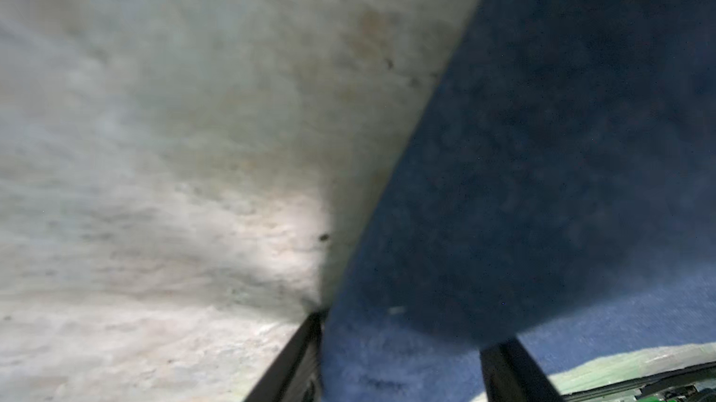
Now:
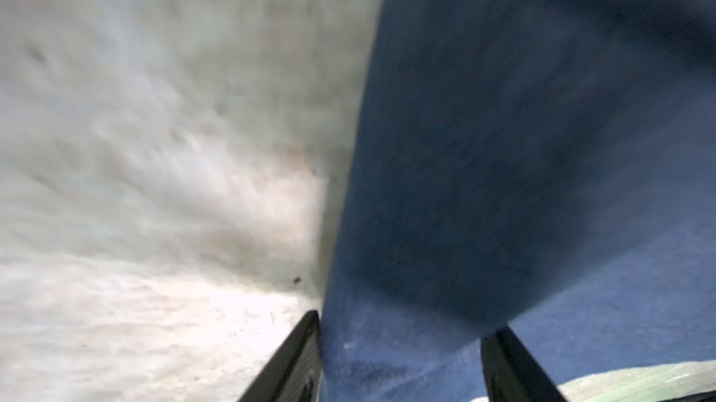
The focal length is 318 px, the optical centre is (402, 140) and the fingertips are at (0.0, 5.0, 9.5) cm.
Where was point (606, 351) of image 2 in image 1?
[634, 332]
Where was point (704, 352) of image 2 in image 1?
[713, 335]
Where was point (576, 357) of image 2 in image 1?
[603, 337]
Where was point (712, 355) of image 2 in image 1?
out of view
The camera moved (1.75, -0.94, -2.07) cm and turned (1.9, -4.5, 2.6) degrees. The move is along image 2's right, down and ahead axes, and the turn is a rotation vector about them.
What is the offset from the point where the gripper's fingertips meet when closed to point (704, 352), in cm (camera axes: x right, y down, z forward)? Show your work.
In image 1: (713, 335)
Lens distortion: small
Corrected for the turn = (713, 335) rotated by (-1.9, 4.5, -2.6) degrees = (784, 352)
Parallax in x = 784 − 704 = 80 px
Pixels from centre = 784 − 402 = 382 px
Depth = (focal length × move right − pixels from centre × move ahead) ÷ parallax = (318 × 1.75 − 382 × (-2.07)) ÷ 80 = (556.5 − (-790.74)) ÷ 80 = 1347.24 ÷ 80 = 16.8 cm
Right of the camera ≈ 16.1 cm
Down from the camera ≈ 10.5 cm
From the fingertips = (right, down, depth) − fingertips = (16.1, 10.5, 16.8) − (0.0, 5.0, 9.5) = (16.1, 5.5, 7.3) cm
Would closing now pinch that exact spot? no
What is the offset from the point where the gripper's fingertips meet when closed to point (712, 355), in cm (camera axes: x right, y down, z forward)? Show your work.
In image 1: out of view, so can't triangulate
Estimated depth ≈ 18.3 cm
Right of the camera ≈ 18.0 cm
Down from the camera ≈ 11.6 cm
From the fingertips = (right, down, depth) − fingertips = (18.0, 11.6, 18.3) − (0.0, 5.0, 9.5) = (18.0, 6.6, 8.8) cm
Would closing now pinch that exact spot? no
